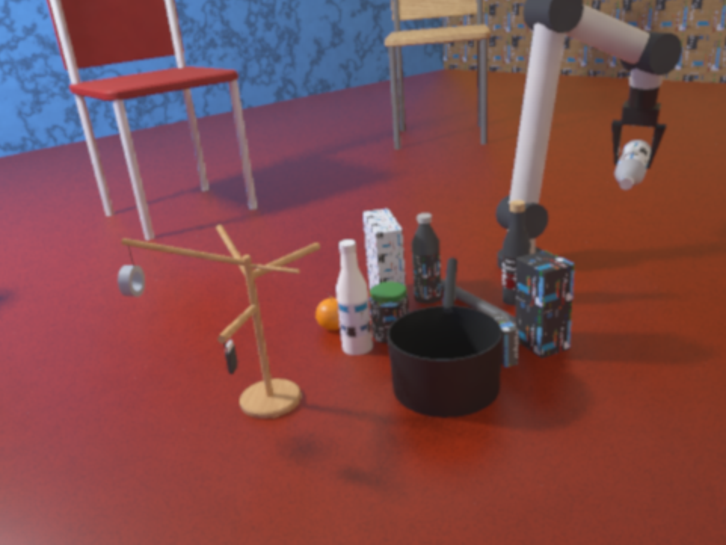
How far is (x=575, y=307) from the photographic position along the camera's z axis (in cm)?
144.0

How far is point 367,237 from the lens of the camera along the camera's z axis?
1.533 metres

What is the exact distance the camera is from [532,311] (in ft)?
4.106

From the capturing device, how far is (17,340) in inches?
59.81

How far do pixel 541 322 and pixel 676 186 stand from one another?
3.931ft

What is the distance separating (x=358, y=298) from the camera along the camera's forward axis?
1283mm

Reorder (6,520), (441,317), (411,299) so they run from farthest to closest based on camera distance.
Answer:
(411,299) → (441,317) → (6,520)

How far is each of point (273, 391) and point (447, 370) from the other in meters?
0.335

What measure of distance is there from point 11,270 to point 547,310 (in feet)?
5.129

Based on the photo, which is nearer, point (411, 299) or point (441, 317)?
point (441, 317)

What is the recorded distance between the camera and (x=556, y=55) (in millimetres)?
1464

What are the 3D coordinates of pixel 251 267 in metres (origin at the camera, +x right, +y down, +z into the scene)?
(-0.185, -0.007, 1.093)

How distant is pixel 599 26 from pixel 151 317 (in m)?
1.211

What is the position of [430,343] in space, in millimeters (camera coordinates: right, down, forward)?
(131, 138, 1271)

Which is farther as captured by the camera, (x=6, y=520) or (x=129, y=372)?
(x=129, y=372)

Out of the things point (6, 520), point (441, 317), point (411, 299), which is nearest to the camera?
point (6, 520)

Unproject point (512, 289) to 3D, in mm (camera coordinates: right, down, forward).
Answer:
(330, 37, 1455)

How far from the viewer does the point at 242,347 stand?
1.396 metres

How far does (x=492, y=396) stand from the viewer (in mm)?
1133

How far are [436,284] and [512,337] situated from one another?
0.317 m

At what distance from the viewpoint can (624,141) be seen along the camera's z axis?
2.746 m

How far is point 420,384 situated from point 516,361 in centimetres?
24.4
